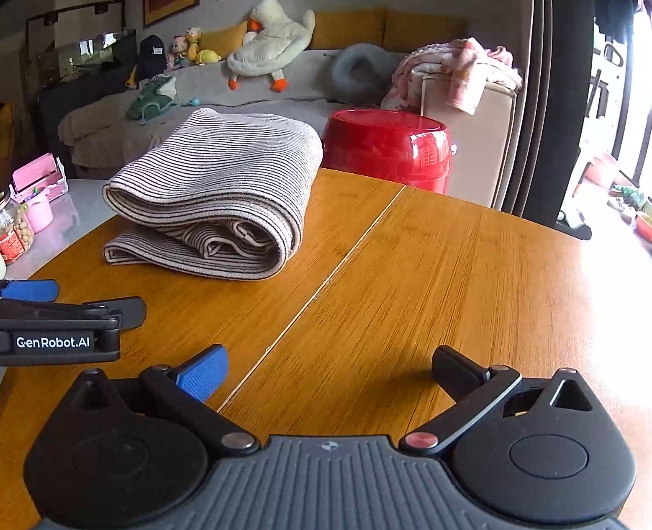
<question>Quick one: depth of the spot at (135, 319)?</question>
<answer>164 millimeters</answer>
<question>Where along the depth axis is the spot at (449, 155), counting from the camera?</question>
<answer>527 millimeters</answer>
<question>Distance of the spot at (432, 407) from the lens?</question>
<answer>133 millimeters</answer>
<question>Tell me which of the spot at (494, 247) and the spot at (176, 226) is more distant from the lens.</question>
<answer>the spot at (494, 247)</answer>
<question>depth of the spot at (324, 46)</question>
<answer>1332 millimeters</answer>
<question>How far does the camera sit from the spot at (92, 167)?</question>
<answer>1527 millimeters</answer>
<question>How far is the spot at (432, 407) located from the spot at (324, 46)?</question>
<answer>1699 millimeters</answer>
